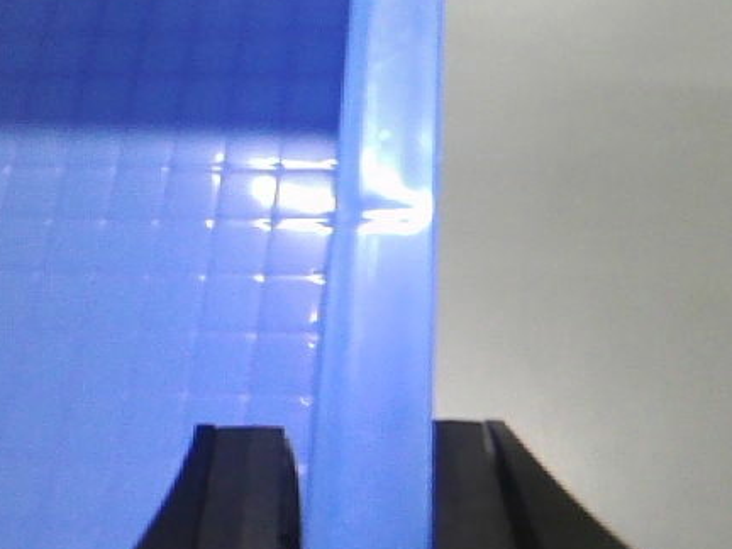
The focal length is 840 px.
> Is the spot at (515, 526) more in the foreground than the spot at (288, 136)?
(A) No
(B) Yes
B
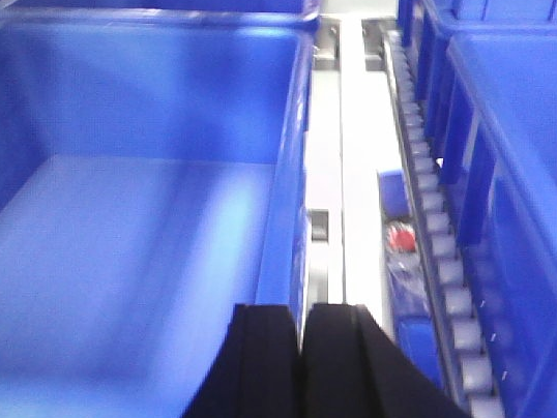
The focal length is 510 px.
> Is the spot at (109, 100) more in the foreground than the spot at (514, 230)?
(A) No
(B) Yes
A
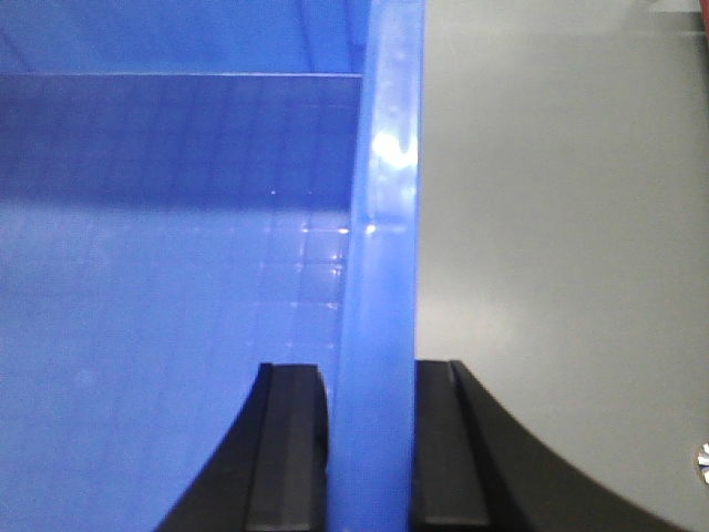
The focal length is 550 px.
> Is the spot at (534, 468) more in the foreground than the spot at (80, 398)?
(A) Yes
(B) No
A
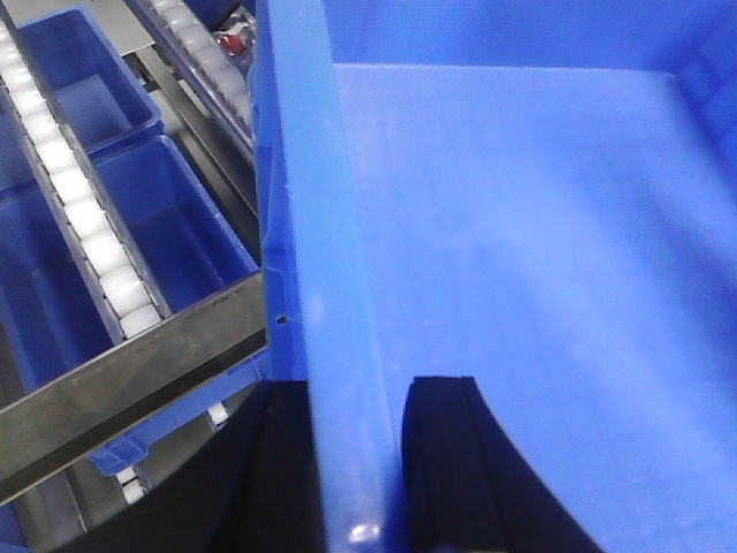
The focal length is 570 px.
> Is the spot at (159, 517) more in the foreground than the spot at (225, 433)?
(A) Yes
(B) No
A
